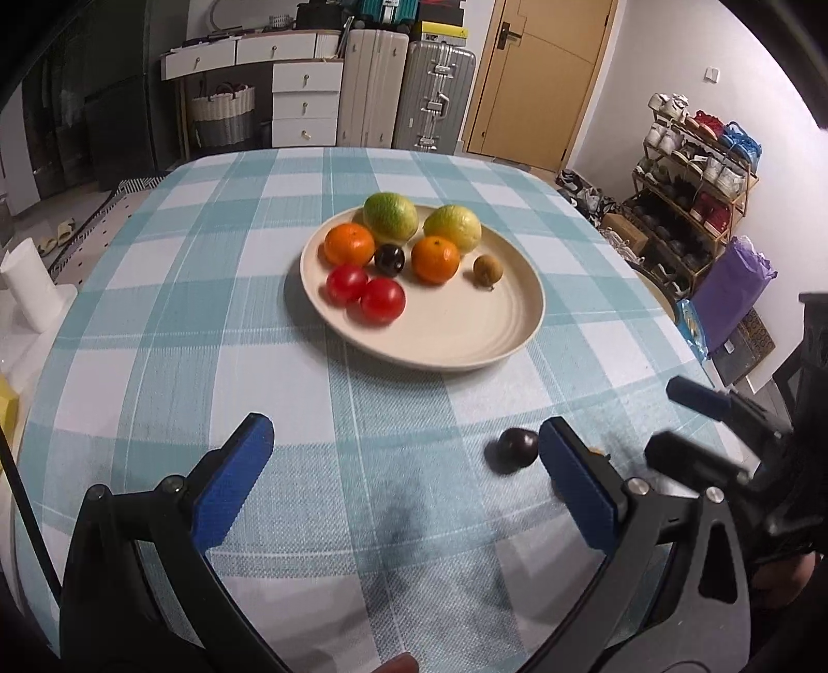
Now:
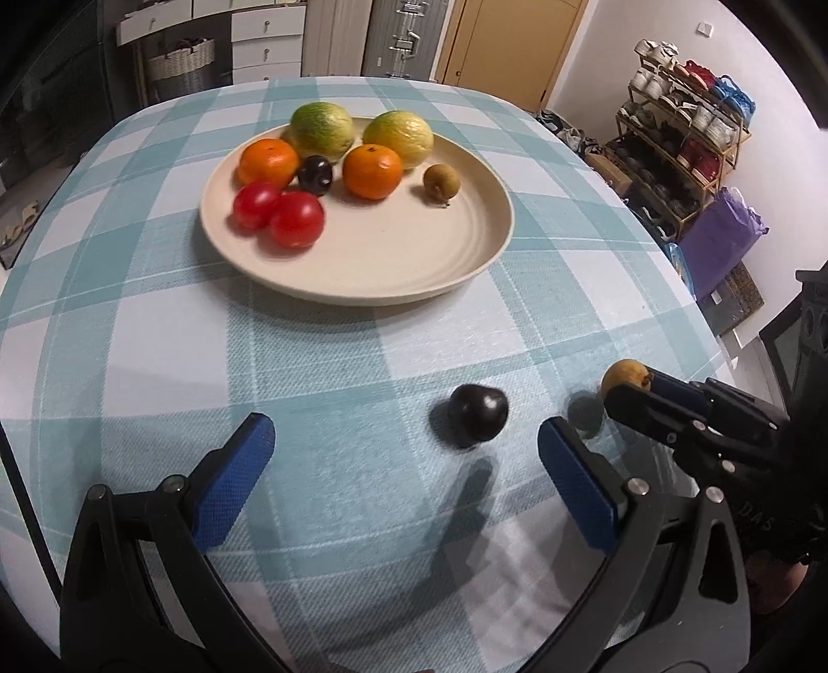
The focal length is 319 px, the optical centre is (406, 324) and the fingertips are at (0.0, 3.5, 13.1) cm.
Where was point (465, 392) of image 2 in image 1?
[510, 433]
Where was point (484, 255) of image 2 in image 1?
[522, 334]
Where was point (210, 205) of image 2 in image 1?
[307, 278]
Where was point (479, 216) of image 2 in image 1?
[517, 299]
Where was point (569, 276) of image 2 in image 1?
[586, 346]
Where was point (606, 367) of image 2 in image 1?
[612, 417]
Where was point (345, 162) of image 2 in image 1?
[415, 251]
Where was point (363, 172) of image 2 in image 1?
[430, 262]
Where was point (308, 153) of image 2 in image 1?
[382, 239]
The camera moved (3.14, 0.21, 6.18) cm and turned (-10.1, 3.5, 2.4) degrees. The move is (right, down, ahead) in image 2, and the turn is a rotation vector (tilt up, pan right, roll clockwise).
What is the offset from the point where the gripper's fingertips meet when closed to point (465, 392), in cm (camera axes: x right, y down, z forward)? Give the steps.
In image 1: (510, 433)
Lens distortion: too large to triangulate
Depth ≈ 14.0 cm
Right of the camera = (x - centre x) × depth / focal length = (465 - 406) × 14.0 / 319 = 2.6 cm
Down from the camera = (y - centre y) × depth / focal length = (392 - 324) × 14.0 / 319 = 3.0 cm
Offset = (right, down, depth) - fingertips = (2.6, 3.0, 14.0) - (0.0, 3.5, 13.1) = (2.6, -0.5, 0.9) cm
Between the fingers? maybe
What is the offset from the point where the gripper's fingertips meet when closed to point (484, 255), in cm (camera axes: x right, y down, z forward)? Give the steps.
In image 1: (522, 334)
Lens distortion: too large to triangulate
Depth ≈ 19.5 cm
Right of the camera ≈ 4.9 cm
Down from the camera ≈ -4.3 cm
Offset = (right, down, depth) - fingertips = (4.9, -4.3, 19.5) - (0.0, 3.5, 13.1) = (4.9, -7.8, 6.4) cm
Between the fingers? no
